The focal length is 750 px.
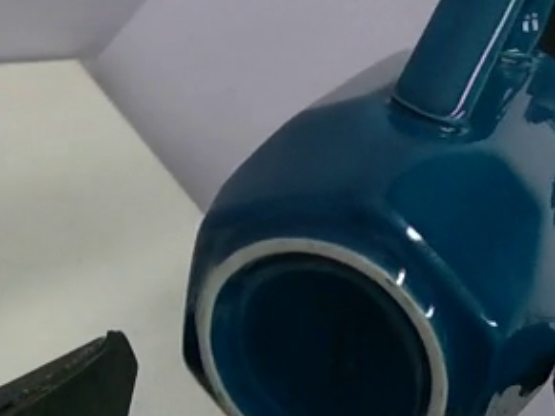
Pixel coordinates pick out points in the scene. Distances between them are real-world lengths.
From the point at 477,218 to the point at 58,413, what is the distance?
7.2cm

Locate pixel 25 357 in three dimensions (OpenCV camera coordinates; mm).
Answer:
(-176, 106, 542)

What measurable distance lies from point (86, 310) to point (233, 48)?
1.155 ft

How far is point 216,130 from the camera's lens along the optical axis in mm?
863

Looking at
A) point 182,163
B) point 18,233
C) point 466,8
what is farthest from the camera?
point 182,163

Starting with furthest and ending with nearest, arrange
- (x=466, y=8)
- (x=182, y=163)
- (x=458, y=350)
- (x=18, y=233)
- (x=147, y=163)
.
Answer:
(x=182, y=163)
(x=147, y=163)
(x=18, y=233)
(x=466, y=8)
(x=458, y=350)

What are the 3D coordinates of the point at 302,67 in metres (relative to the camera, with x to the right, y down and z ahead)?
(0.028, -0.148, 0.812)

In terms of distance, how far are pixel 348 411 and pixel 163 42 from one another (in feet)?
2.58

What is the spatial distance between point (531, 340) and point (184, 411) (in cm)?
53.2

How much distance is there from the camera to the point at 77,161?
730 millimetres

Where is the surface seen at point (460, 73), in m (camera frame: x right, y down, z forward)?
(0.032, -0.023, 0.130)

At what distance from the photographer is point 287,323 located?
0.393ft

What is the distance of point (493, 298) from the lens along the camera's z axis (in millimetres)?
109

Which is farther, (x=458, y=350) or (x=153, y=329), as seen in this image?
(x=153, y=329)

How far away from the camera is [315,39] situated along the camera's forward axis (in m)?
0.80

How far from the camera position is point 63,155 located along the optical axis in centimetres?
72.2

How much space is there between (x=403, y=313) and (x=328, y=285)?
0.01 m

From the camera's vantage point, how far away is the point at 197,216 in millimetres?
822

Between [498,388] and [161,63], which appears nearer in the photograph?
[498,388]

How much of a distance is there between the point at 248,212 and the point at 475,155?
4.0 cm

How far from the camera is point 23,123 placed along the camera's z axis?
0.71m

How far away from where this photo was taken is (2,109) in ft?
2.30

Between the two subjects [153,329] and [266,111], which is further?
[266,111]
